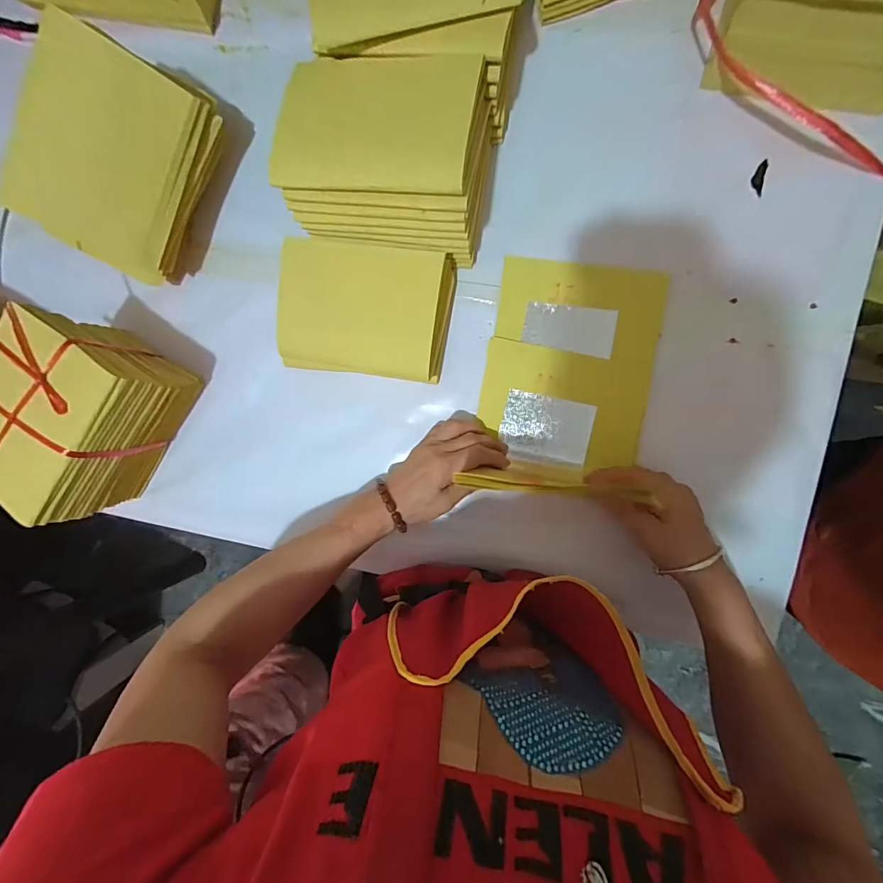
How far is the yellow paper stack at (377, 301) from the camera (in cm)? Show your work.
Endpoints: (276, 302), (450, 322)
Actual size ~ 17.2 cm
Size in pixels = sqrt((450 - 276)**2 + (322 - 302)**2) = 175 px
Focal length ~ 420 px
Distance = focal length * actual size / size in pixels = 420 * 17.2 / 175 = 41.3 cm
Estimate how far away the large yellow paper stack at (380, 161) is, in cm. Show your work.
Endpoints: (269, 161), (492, 161)
Actual size ~ 20.2 cm
Size in pixels = 492 - 269 = 223 px
Distance = focal length * actual size / size in pixels = 420 * 20.2 / 223 = 38.0 cm
